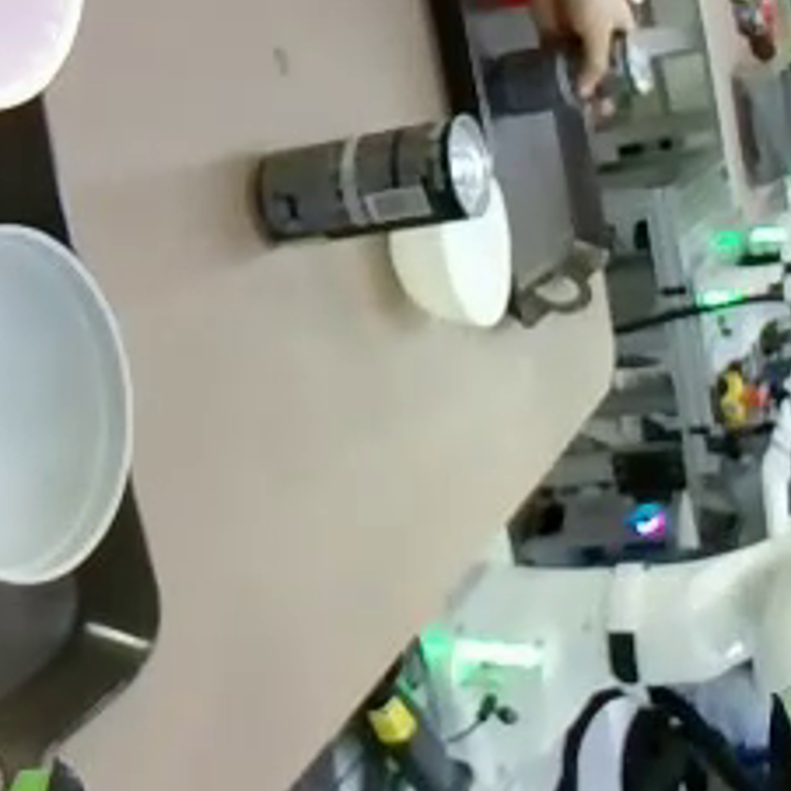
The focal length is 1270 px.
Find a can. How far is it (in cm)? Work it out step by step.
Pixel: (397, 176)
Opposite edges: (257, 208), (487, 162)
Apparent size = sqrt((487 - 257)^2 + (208 - 162)^2) = 235 px
Real size: about 11.8 cm
Distance = focal length * real size / apparent size = 1270 * 11.8 / 235 = 63.8 cm
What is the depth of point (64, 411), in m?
0.434
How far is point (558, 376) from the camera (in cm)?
107.4
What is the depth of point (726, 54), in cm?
231.0
